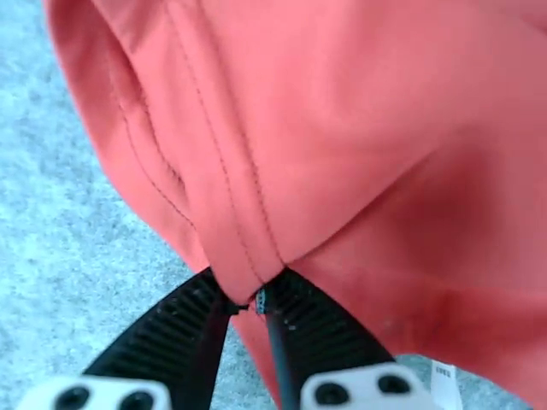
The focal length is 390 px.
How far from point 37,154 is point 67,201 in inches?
0.67

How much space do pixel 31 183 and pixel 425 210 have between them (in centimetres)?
12.7

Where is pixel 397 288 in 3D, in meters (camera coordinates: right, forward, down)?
(0.046, 0.136, 0.030)

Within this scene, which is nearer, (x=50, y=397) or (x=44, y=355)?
(x=50, y=397)

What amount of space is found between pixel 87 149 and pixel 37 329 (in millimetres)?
75

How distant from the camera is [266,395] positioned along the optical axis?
0.161 m

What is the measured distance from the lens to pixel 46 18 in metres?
0.102

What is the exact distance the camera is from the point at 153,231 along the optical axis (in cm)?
13.2

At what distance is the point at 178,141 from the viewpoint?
114 millimetres

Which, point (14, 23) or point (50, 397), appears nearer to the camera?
point (50, 397)

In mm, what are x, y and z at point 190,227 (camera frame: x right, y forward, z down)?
(-23, 123, 8)

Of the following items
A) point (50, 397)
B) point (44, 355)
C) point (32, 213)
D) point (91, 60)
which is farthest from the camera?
point (44, 355)

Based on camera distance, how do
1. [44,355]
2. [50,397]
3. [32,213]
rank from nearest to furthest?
1. [50,397]
2. [32,213]
3. [44,355]

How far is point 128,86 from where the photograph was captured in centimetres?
11.2

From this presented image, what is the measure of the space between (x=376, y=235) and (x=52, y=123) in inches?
4.24

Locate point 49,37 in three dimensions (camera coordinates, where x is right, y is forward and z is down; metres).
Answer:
(-0.056, 0.103, -0.043)

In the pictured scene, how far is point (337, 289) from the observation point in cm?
13.5

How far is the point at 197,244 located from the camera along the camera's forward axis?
0.125 metres

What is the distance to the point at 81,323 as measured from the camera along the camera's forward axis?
0.145 m

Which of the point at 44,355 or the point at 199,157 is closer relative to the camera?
the point at 199,157

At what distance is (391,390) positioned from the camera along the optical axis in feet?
0.250

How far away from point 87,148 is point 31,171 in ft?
0.066

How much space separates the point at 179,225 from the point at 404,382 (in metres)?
0.077
